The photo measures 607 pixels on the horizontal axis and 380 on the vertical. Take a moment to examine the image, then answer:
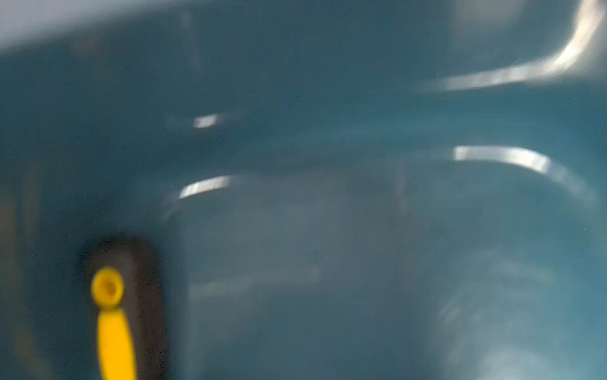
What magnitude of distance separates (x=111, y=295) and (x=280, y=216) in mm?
45

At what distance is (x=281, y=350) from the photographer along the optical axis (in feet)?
0.311

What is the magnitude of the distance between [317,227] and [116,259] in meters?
0.051

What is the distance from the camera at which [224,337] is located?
97 millimetres

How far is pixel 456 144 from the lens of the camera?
0.283 ft

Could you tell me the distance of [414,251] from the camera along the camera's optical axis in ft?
0.291

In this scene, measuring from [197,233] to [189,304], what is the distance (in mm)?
18

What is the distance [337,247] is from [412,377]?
1.37 inches

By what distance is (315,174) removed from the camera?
0.301 ft

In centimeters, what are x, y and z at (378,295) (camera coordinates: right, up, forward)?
(1.8, -2.4, 9.1)

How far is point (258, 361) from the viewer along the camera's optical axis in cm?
9.6

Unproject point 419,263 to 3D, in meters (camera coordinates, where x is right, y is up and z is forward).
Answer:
(0.027, -0.017, 0.089)

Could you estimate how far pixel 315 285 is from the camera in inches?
3.66

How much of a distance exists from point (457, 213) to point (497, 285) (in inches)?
0.71

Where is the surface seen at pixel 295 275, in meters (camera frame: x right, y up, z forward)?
(-0.002, -0.020, 0.094)

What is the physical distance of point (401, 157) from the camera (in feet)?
0.290

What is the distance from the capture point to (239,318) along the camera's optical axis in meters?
0.096
